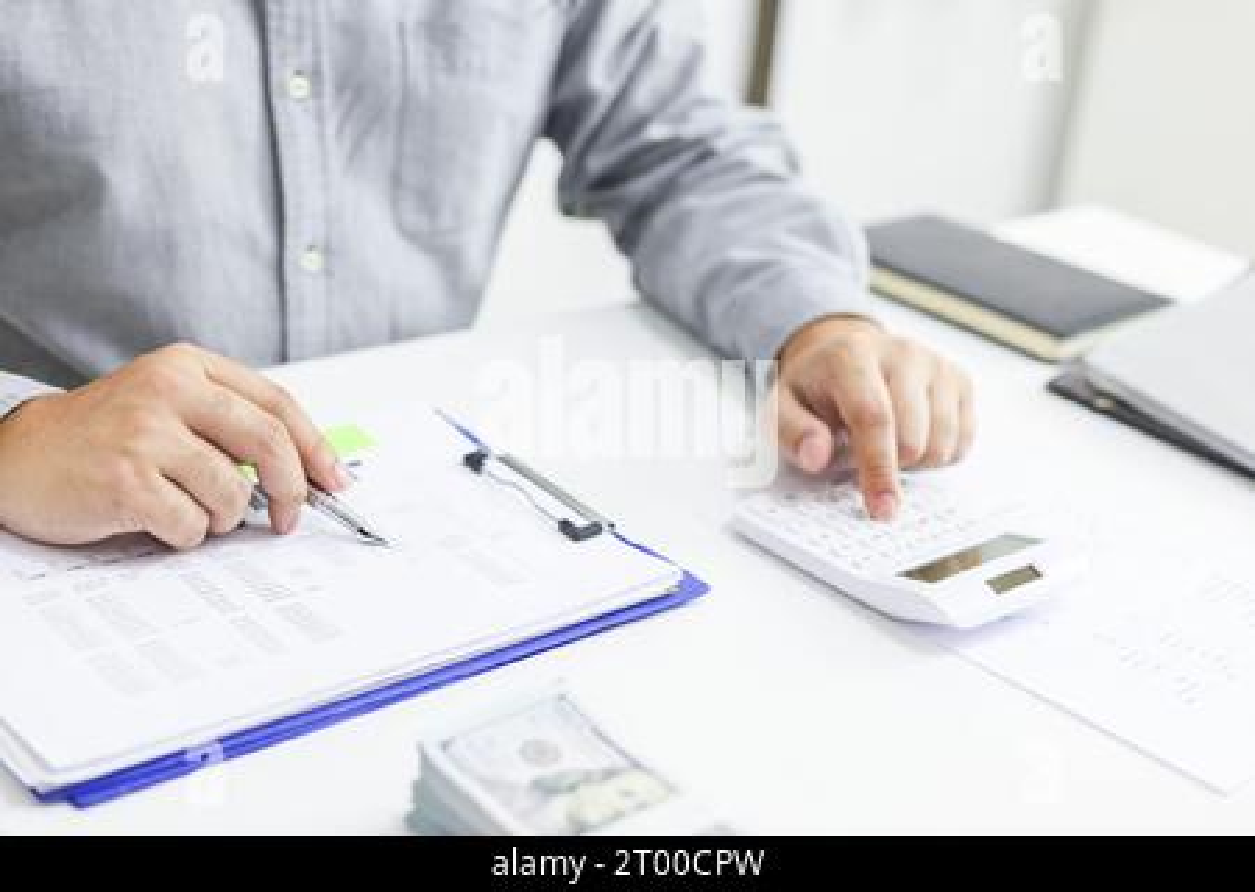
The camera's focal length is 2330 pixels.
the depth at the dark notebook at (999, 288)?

I'd estimate 139.1 centimetres.

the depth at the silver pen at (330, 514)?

I'd estimate 100.1 centimetres.

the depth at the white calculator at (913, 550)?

I'd estimate 102.6 centimetres.

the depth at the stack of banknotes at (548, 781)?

I'd estimate 83.5 centimetres.

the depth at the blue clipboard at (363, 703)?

I'd estimate 90.1 centimetres.

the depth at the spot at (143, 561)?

I'd estimate 96.5 centimetres.

